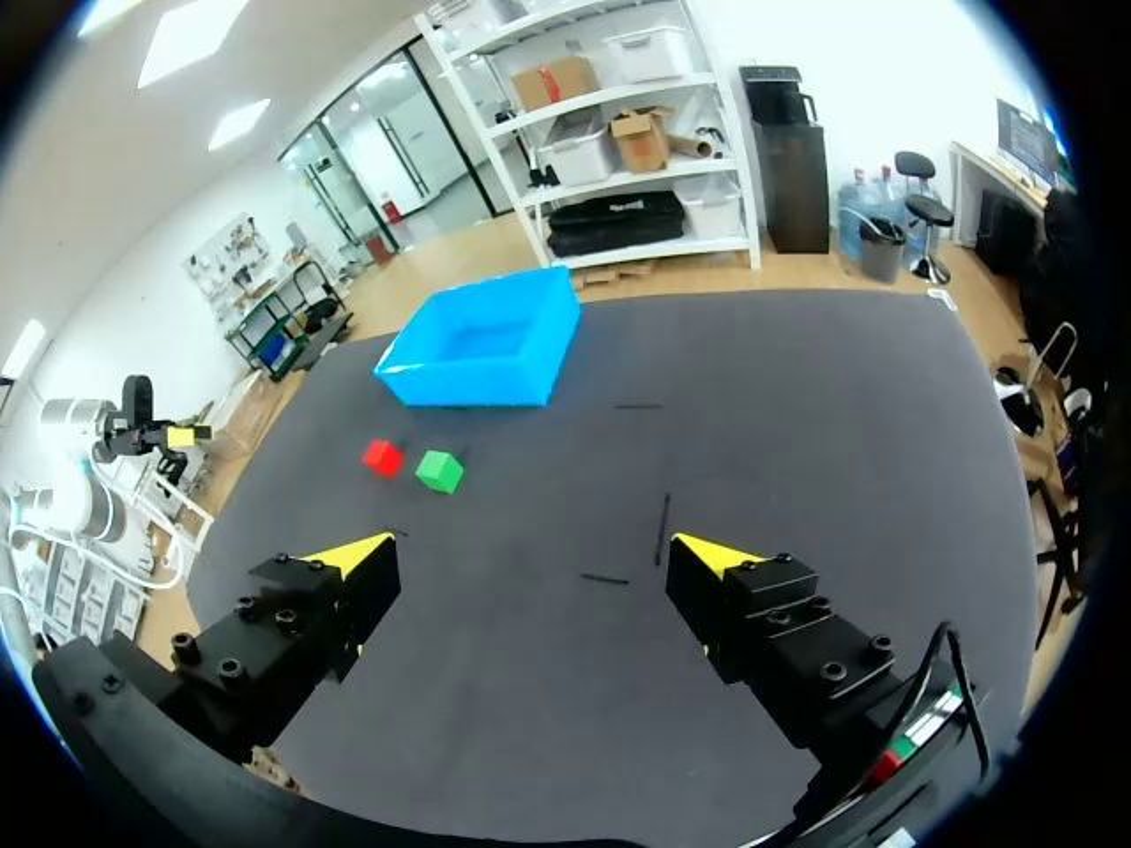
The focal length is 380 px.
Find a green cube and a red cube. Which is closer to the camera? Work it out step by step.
Green cube: pixel (442, 472), depth ≈ 34.9 cm
Red cube: pixel (382, 458), depth ≈ 39.8 cm
Compare the depths: 34.9 < 39.8
Answer: green cube
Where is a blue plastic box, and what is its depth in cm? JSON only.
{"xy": [485, 343], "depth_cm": 51.2}
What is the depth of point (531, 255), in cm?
238.3
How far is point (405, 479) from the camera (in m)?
0.40
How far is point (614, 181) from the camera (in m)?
1.41
